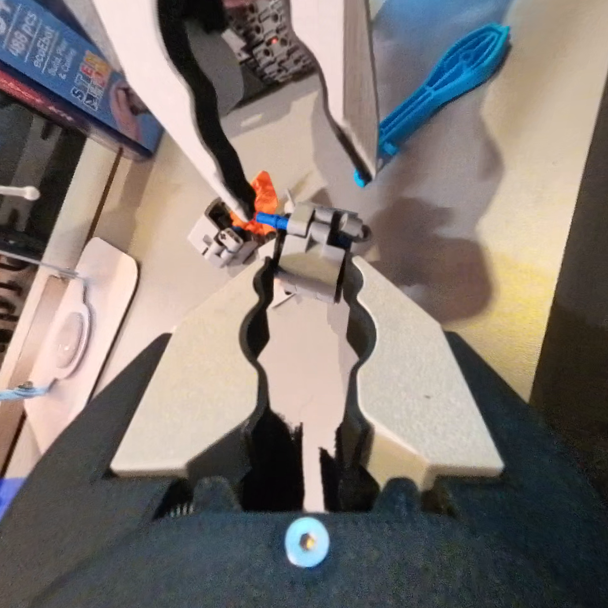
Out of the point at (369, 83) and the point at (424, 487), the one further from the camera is the point at (369, 83).
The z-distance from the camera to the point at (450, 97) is 0.176 m.
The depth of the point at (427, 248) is 0.172 m.
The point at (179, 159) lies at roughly 0.360 m from the camera.
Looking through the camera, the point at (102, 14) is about 0.115 m away.
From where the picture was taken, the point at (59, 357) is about 0.398 m away.
